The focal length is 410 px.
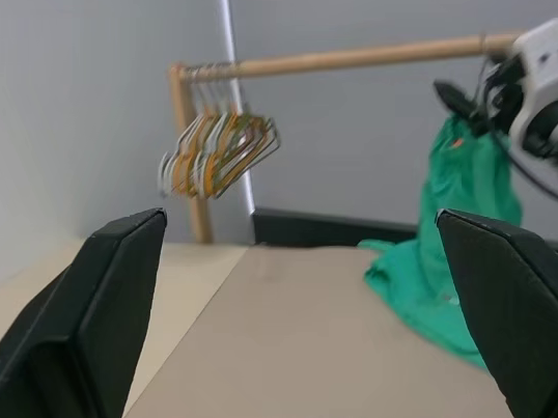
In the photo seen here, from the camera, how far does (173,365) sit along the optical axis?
1.492 ft

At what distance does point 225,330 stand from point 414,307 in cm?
23.2

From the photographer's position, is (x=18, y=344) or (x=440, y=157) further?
(x=440, y=157)

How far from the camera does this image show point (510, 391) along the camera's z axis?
0.258 ft

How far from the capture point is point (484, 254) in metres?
0.086

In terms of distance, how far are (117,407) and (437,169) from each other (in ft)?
1.665

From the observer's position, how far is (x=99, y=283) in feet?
0.217

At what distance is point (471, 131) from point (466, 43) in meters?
0.162

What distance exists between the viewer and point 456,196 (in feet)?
1.657

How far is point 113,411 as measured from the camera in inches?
2.83

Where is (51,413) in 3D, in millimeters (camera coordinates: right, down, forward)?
(-35, 31, 60)

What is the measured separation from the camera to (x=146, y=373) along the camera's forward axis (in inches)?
17.52

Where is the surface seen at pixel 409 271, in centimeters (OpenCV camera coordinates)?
(17.1, 8.2, 54.8)

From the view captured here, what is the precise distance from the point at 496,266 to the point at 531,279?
1.0cm

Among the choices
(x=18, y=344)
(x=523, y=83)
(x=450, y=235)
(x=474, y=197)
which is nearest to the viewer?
(x=18, y=344)

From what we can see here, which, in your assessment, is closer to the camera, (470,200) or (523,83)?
(523,83)

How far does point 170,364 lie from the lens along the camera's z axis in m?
0.457

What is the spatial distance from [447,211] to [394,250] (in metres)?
0.499

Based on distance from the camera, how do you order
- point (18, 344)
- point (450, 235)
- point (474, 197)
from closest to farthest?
point (18, 344), point (450, 235), point (474, 197)

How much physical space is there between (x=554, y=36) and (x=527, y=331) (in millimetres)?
388

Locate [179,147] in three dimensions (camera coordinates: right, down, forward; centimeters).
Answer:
(-16.4, -10.2, 66.5)

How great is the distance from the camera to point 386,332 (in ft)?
1.586
